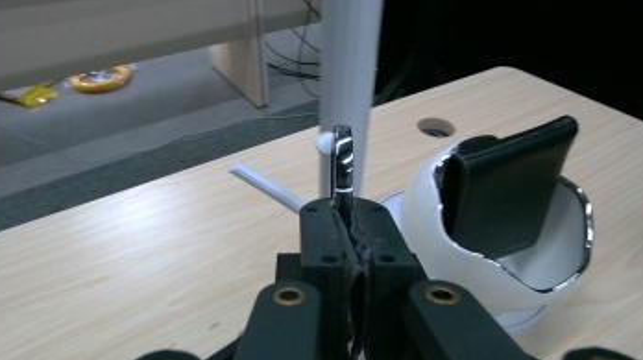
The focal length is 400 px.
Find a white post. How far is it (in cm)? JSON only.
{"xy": [355, 87], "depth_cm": 15.5}
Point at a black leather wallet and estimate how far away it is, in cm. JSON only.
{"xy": [499, 172], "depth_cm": 25.4}
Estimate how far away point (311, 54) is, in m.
2.57
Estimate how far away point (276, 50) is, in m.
2.57
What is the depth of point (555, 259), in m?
0.31
